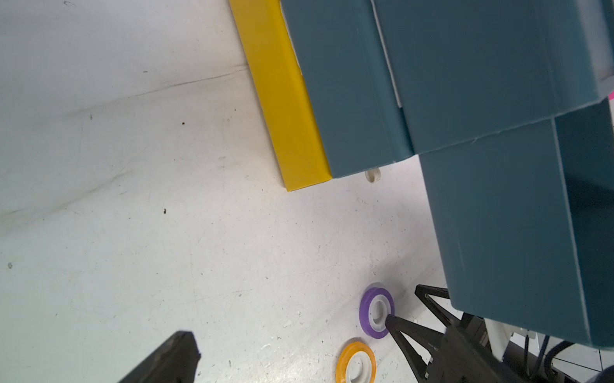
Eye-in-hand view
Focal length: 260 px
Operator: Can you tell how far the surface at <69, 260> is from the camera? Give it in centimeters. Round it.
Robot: 17
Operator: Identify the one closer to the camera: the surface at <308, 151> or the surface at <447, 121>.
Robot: surface at <447, 121>
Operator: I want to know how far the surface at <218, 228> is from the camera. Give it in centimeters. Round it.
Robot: 23
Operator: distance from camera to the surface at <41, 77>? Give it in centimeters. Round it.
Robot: 17
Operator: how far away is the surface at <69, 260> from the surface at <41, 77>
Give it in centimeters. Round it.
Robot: 12
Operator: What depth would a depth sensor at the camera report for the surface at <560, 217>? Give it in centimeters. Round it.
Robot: 11
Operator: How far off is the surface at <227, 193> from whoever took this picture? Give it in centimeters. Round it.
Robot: 24
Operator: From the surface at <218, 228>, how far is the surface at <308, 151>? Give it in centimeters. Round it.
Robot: 10
